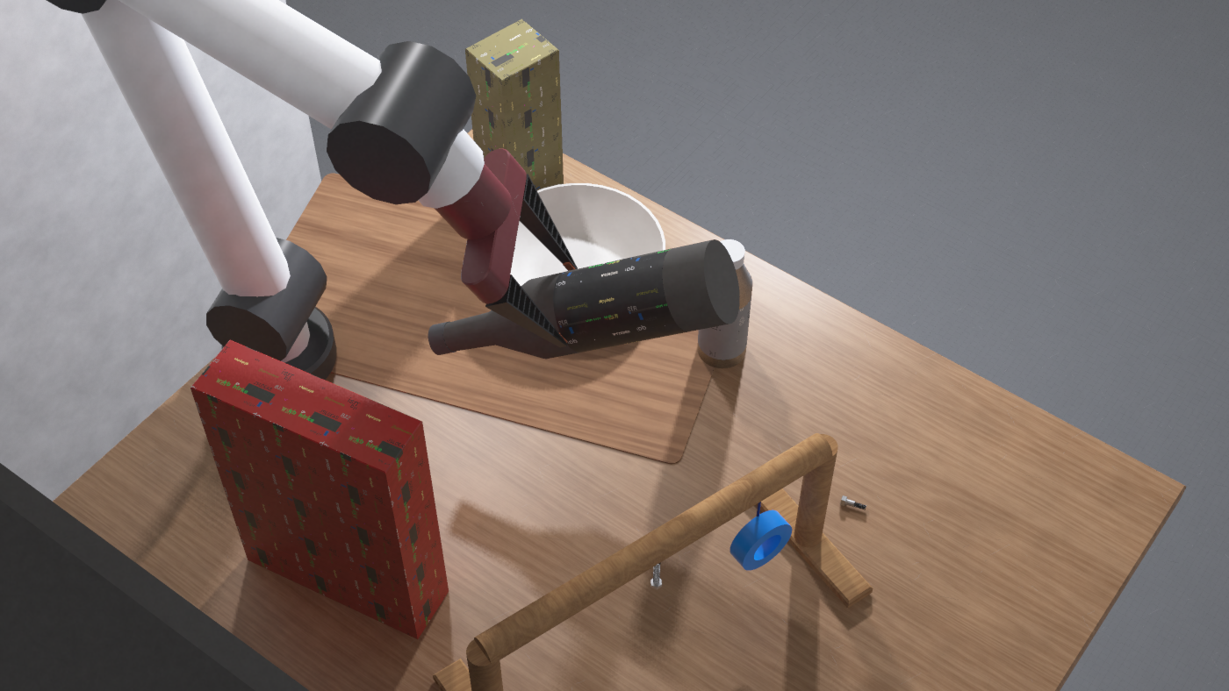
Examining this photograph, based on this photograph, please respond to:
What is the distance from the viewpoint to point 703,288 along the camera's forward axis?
1.435 metres

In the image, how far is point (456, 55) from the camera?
3.272 metres

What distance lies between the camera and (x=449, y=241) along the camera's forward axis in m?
1.862

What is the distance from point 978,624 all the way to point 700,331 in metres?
0.409

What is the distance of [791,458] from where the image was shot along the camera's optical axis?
146.8 cm

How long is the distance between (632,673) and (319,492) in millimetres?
340

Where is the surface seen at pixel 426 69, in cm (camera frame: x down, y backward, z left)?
(-21.6, -130.5, 14.8)

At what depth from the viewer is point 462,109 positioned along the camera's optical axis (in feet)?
4.348

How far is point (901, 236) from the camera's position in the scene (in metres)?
2.975

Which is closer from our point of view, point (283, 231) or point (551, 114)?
point (551, 114)

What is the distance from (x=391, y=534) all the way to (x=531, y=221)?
30.4 centimetres

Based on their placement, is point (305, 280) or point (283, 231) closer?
point (305, 280)

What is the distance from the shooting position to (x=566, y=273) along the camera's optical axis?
151.9 cm

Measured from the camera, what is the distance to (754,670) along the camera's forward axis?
1.535 metres

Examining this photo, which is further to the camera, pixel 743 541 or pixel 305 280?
pixel 305 280

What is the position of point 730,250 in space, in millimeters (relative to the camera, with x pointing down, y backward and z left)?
(-94, -1643, -115)

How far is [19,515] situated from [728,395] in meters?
0.808

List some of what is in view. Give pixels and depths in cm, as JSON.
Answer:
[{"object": "bottle", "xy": [612, 304], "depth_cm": 147.4}]
